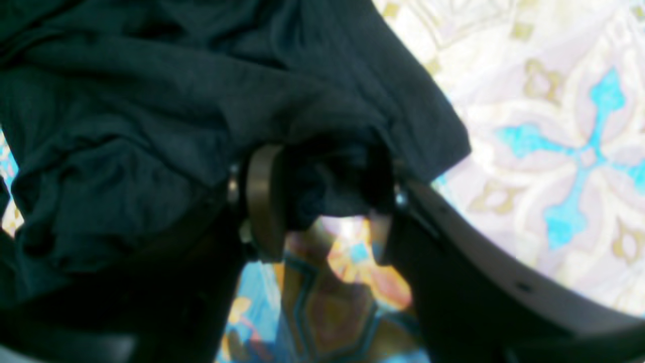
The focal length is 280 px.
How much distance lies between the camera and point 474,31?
10.3 centimetres

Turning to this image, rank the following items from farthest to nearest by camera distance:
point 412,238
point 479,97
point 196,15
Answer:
point 196,15
point 479,97
point 412,238

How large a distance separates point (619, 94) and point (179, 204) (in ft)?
0.563

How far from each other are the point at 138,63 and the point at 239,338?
13.9 centimetres

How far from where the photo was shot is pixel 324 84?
10.9 centimetres

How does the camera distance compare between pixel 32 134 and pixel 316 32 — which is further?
pixel 32 134

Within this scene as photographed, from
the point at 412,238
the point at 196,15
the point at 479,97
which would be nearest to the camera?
the point at 412,238

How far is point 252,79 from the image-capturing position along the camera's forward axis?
11.7 cm

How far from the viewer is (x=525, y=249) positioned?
94mm

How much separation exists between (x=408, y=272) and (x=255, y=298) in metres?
0.074

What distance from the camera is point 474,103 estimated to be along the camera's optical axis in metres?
0.102

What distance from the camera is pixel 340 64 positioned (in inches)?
4.32

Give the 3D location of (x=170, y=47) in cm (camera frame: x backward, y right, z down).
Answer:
(-12.9, -7.1, -6.3)

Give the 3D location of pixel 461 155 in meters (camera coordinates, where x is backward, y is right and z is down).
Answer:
(-0.101, 0.051, -0.010)

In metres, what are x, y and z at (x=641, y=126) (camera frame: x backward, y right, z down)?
(-0.085, 0.101, -0.018)

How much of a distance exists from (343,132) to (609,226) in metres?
0.091

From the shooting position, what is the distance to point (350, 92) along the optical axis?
0.351 feet

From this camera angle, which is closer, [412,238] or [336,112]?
[412,238]

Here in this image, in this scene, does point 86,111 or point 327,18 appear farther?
point 86,111

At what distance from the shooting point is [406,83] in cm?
10.2

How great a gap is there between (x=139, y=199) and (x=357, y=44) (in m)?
0.120

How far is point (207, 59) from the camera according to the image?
124mm

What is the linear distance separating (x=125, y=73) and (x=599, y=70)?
0.644 ft
